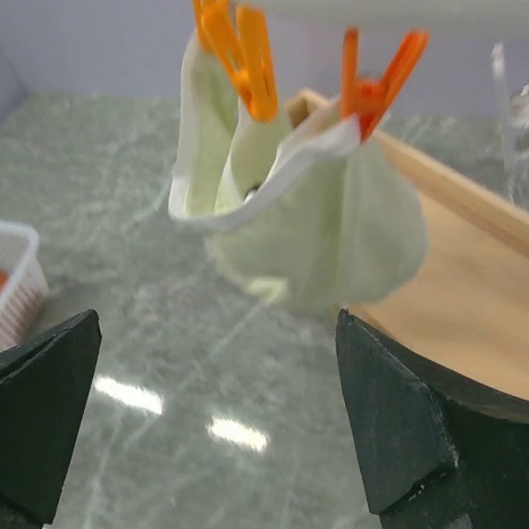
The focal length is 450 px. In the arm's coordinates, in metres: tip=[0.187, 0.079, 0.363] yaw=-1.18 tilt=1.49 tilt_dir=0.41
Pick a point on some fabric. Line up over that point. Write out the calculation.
Fabric: pixel (329, 232)
Where the gripper would land: (312, 489)
Error right in the picture ≈ 0.044 m
Error up in the picture ≈ 0.097 m
Picture right, in the arm's axes = (cos(yaw), sin(yaw)) = (cos(-1.18), sin(-1.18)) = (0.381, -0.925)
Picture up, in the arm's axes = (-sin(yaw), cos(yaw)) = (0.925, 0.381)
Move = error right * picture right + error up * picture up = 0.044 * (0.381, -0.925) + 0.097 * (0.925, 0.381) = (0.106, -0.004) m
New position = tip + move = (0.187, 0.079) + (0.106, -0.004) = (0.293, 0.075) m
Length of the move = sqrt(0.106^2 + (-0.004)^2) = 0.106 m
Already lined up (within 0.02 m)? 0.106 >= 0.02, so no
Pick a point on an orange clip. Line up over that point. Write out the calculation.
Orange clip: pixel (257, 67)
Where the gripper would land: (312, 489)
Error right in the picture ≈ 0.019 m (measured in the arm's xy plane; from this camera angle, the point appears left of the landing spot)
Error up in the picture ≈ 0.138 m
Picture right, in the arm's axes = (cos(yaw), sin(yaw)) = (cos(-1.18), sin(-1.18)) = (0.381, -0.925)
Picture up, in the arm's axes = (-sin(yaw), cos(yaw)) = (0.925, 0.381)
Move = error right * picture right + error up * picture up = 0.019 * (0.381, -0.925) + 0.138 * (0.925, 0.381) = (0.135, 0.035) m
New position = tip + move = (0.187, 0.079) + (0.135, 0.035) = (0.322, 0.114) m
Length of the move = sqrt(0.135^2 + 0.035^2) = 0.139 m
Already lined up (within 0.02 m)? 0.139 >= 0.02, so no
